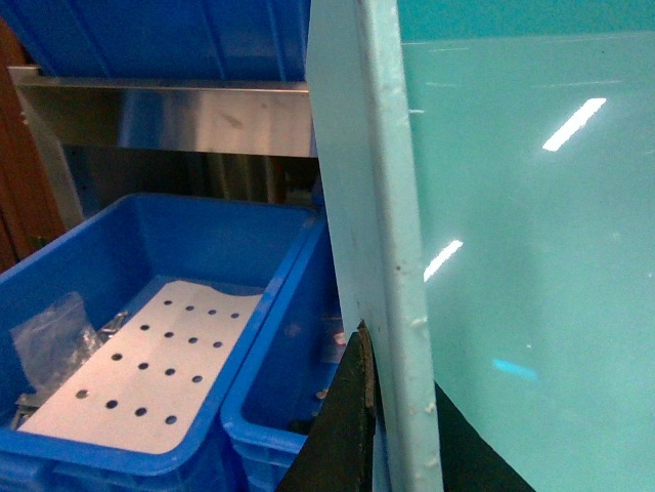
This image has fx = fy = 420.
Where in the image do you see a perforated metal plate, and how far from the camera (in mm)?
(154, 358), 516 millimeters

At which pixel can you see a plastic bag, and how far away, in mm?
(51, 339), 551 millimeters

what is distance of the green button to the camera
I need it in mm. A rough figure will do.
This image doesn't seem to have a green button in it.

